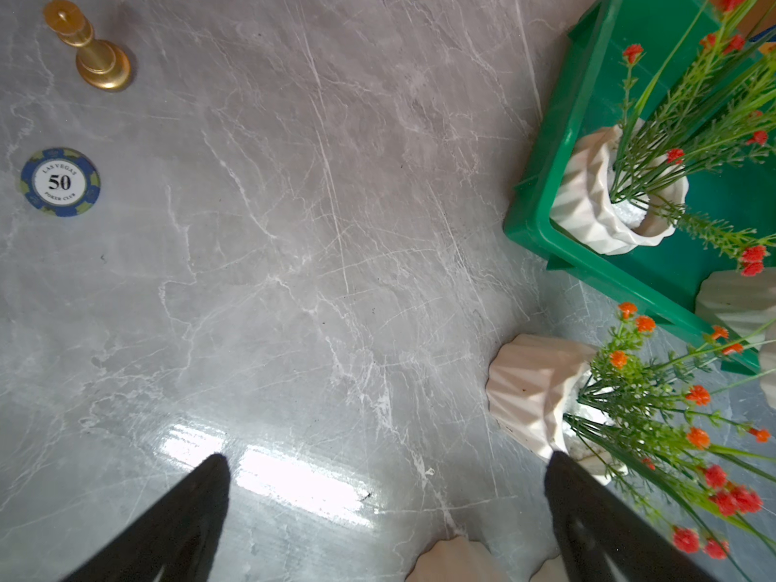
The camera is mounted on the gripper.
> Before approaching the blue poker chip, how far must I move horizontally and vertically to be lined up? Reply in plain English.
Adjust 20.9 cm left and 5.5 cm up.
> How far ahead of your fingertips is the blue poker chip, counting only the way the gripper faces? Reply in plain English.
15.1 cm ahead.
